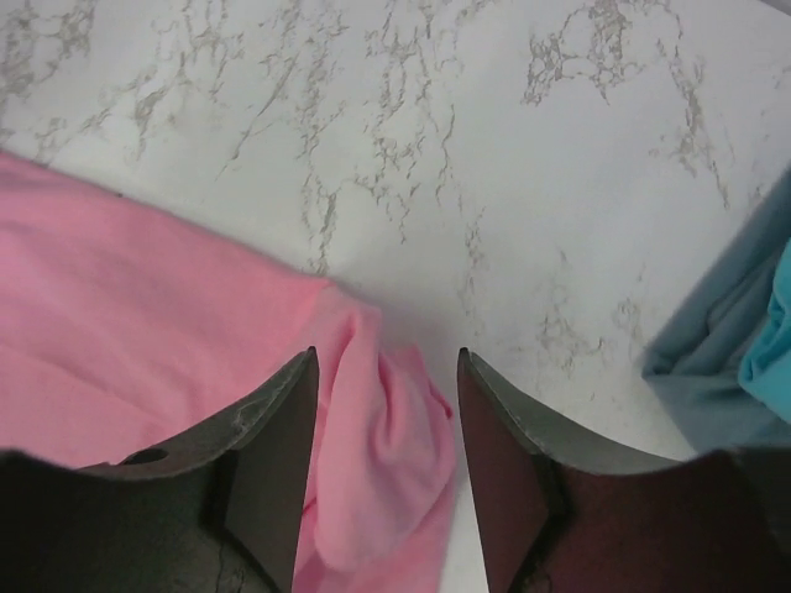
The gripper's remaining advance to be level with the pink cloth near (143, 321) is 11.3 cm.
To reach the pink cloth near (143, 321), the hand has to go left.
